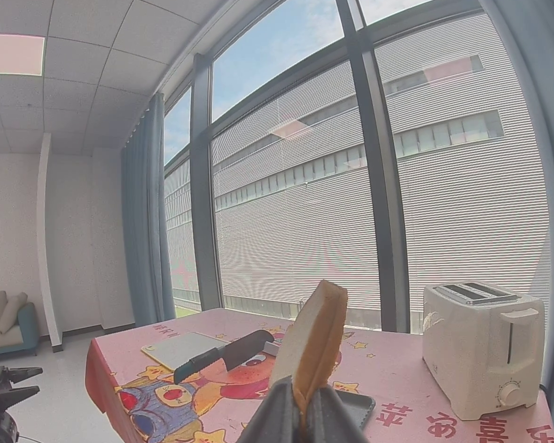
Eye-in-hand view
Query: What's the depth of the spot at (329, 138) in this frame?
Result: 1.207 meters
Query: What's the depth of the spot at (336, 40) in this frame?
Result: 1.162 meters
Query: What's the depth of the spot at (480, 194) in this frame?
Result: 0.720 meters
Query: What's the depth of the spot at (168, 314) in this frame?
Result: 2.246 meters
